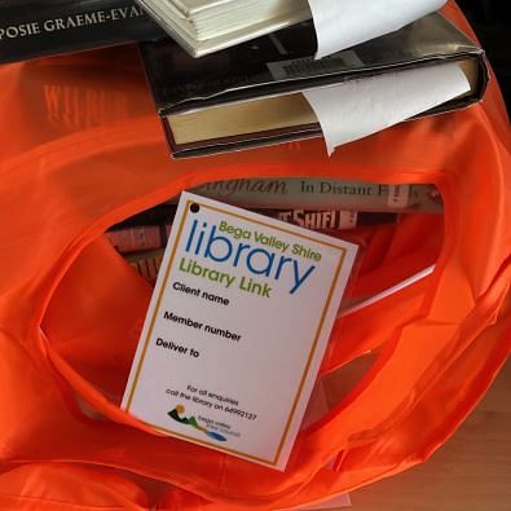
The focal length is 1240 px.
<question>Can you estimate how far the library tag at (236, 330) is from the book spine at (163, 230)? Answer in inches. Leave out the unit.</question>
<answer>2.9</answer>
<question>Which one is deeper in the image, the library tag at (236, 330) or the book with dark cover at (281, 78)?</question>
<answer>library tag</answer>
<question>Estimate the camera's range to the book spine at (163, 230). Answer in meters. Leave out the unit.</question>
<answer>0.729</answer>
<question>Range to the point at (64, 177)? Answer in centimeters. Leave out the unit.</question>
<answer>64.1</answer>
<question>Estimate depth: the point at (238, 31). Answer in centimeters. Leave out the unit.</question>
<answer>58.0</answer>
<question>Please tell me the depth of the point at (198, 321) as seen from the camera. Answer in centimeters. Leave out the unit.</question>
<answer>70.4</answer>
